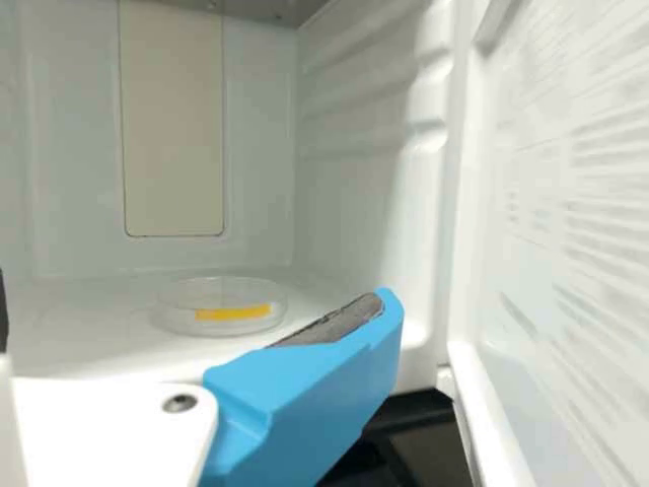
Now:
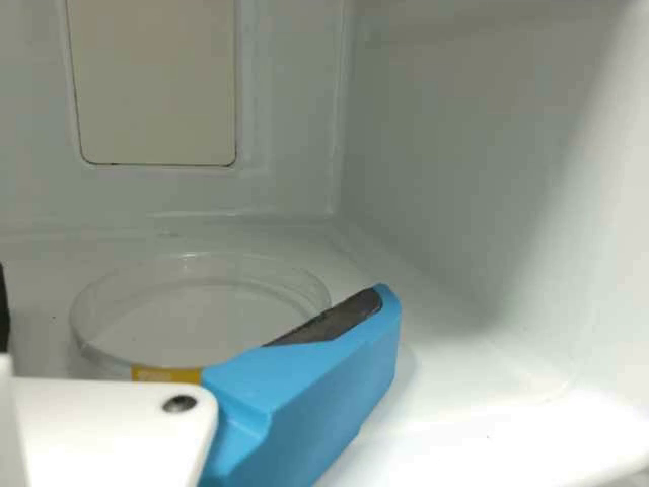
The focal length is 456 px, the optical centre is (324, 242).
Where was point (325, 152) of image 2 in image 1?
[282, 224]
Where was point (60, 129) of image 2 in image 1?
[112, 214]
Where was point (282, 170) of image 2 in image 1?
[255, 236]
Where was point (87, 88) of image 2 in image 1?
[132, 189]
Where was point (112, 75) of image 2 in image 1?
[147, 181]
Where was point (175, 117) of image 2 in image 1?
[186, 205]
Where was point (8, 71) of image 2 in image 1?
[83, 180]
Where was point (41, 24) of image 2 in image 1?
[106, 152]
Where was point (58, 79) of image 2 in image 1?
[114, 184]
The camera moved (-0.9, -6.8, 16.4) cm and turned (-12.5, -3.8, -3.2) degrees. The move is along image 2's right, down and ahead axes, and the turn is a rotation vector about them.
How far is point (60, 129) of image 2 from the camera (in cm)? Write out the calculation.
Match in image 1: (112, 214)
Lens distortion: small
Without the rotation = (112, 214) rotated by (12.5, 3.8, 3.2) degrees = (145, 102)
Parallax in x = 145 - 60 = 85 px
Pixels from centre = 145 - 324 = -179 px
Depth = (focal length × move right - pixels from centre × move ahead) / parallax = (456 × (-0.9) - (-179) × 16.4) / 85 = (-410.4 - (-2935.6)) / 85 = 2525.2 / 85 = 29.7 cm
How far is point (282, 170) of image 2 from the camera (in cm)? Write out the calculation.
Match in image 1: (255, 236)
Lens distortion: small
Without the rotation = (255, 236) rotated by (12.5, 3.8, 3.2) degrees = (288, 132)
Parallax in y = 132 - 170 = -38 px
Pixels from centre = 132 - 242 = -110 px
Depth = (focal length × move down - pixels from centre × move ahead) / parallax = (456 × (-6.8) - (-110) × 16.4) / (-38) = (-3100.8 - (-1804)) / (-38) = -1296.8 / (-38) = 34.1 cm
